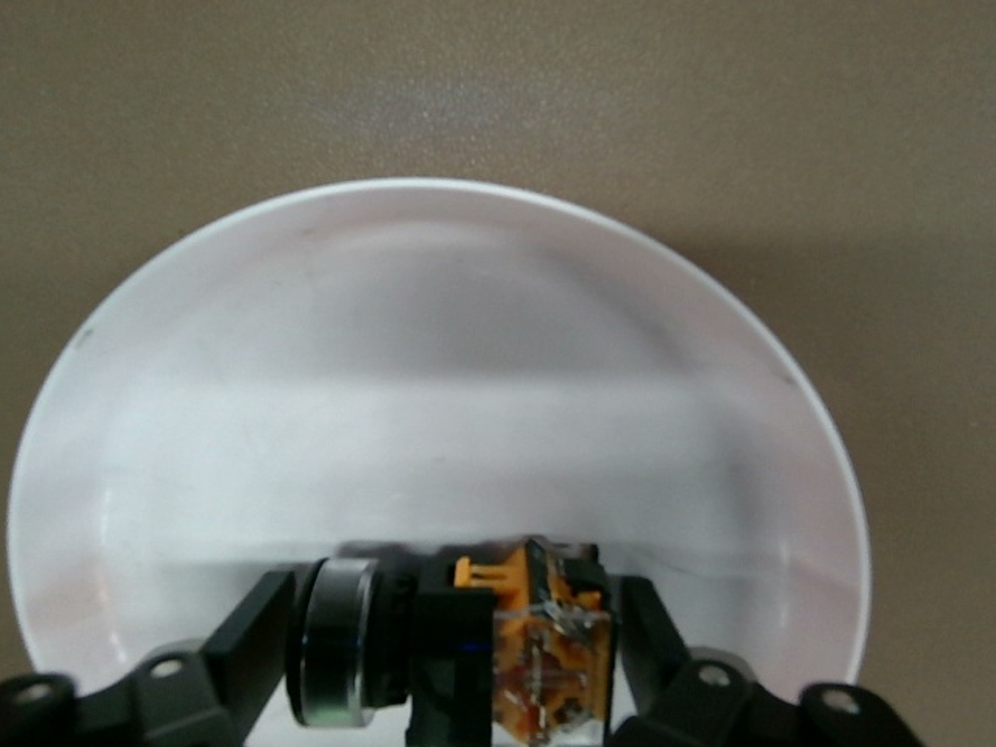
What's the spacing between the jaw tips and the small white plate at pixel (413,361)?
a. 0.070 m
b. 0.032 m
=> a. 0.070 m
